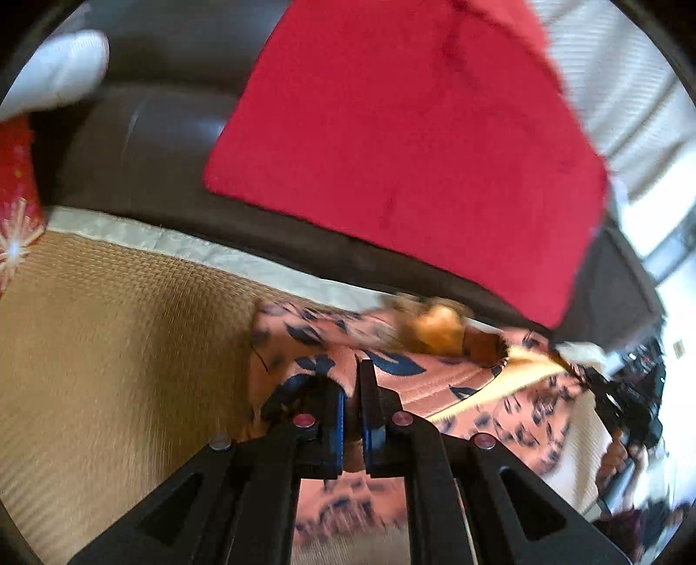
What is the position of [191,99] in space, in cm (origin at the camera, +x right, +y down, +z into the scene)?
(-16.9, -21.5, 19.1)

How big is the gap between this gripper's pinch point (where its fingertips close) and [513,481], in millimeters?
96

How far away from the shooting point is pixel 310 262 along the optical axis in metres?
0.304

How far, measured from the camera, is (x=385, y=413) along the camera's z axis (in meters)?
0.077

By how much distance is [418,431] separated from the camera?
6.5 cm

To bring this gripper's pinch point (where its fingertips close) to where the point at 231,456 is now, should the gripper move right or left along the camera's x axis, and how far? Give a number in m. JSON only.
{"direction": "left", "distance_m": 0.029}

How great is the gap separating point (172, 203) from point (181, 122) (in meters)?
0.093

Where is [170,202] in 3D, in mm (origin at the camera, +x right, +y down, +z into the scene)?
(-196, -106, 235)

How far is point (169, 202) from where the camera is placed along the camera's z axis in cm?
23.4

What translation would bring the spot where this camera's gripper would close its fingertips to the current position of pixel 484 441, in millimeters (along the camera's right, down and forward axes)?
(38, 4, -73)

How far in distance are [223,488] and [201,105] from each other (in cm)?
32.0

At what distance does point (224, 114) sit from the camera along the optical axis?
0.697 ft

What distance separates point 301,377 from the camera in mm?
101

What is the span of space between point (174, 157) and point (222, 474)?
0.305 metres

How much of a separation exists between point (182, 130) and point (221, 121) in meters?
0.046

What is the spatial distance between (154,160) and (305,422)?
1.022ft

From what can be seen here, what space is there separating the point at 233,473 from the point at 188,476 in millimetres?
12

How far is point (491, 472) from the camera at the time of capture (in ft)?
0.152

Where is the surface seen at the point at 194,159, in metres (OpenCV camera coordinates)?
(-0.164, -0.150, 0.225)

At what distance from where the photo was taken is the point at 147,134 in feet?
0.623

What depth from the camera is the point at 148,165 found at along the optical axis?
211 mm
